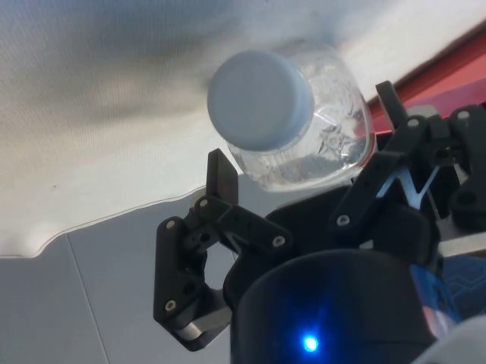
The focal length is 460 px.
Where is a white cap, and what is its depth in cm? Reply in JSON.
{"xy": [260, 100], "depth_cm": 14.3}
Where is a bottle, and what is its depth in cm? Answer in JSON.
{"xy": [287, 108], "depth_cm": 14.3}
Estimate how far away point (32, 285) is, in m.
1.174
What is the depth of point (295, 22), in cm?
18.1
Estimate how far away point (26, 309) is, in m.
1.171
